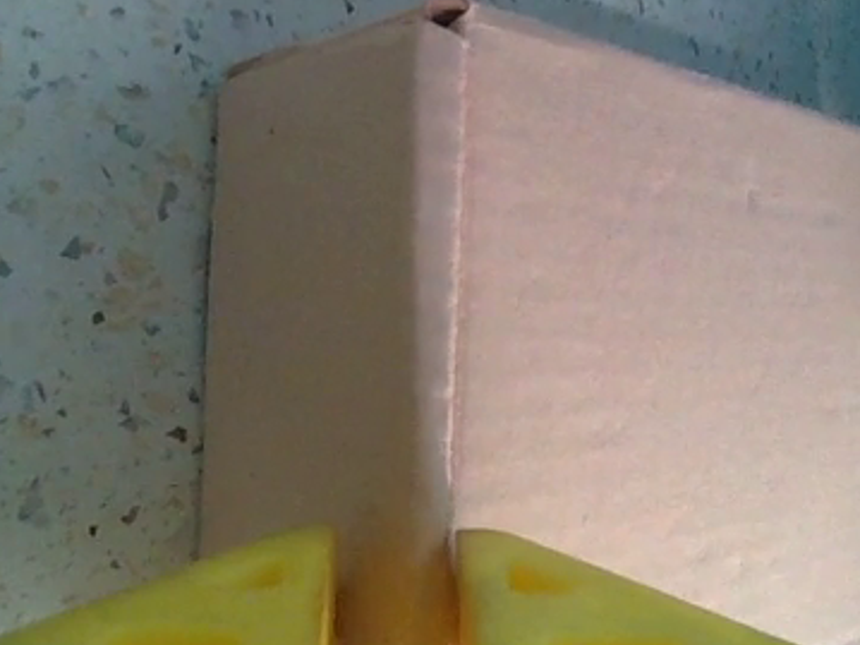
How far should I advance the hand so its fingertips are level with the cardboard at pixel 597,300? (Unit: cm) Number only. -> 2.6
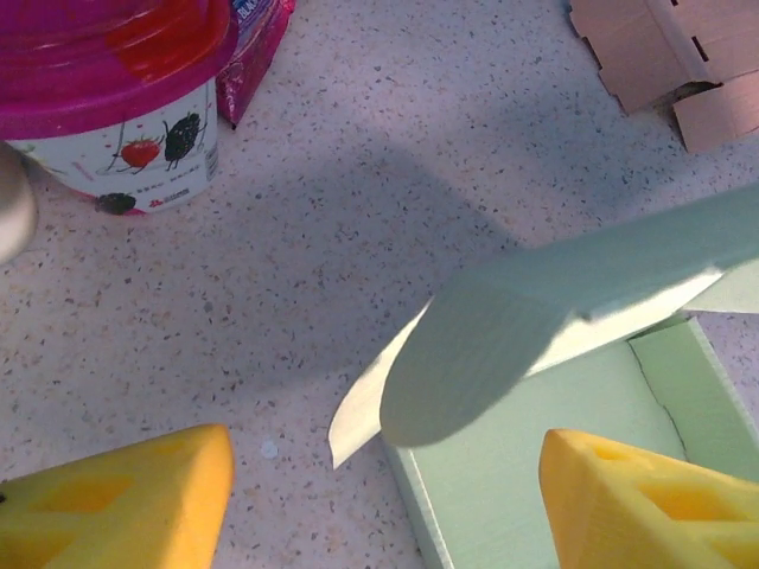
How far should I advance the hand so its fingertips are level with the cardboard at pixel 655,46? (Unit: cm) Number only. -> 26.0
